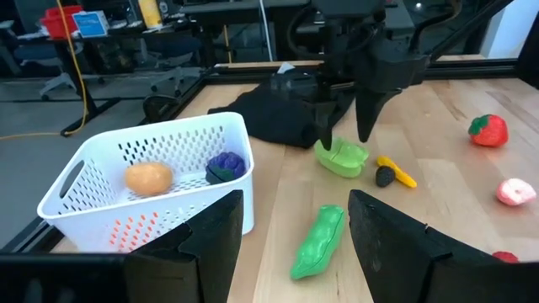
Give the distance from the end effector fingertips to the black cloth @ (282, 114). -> around 0.394 m
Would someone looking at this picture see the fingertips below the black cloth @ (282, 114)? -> yes
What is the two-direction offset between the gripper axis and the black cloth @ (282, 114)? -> 0.007 m to the right, 0.045 m down
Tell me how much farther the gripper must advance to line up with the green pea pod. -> around 0.111 m
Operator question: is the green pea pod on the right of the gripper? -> yes
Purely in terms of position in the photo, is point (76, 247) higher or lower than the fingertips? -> lower
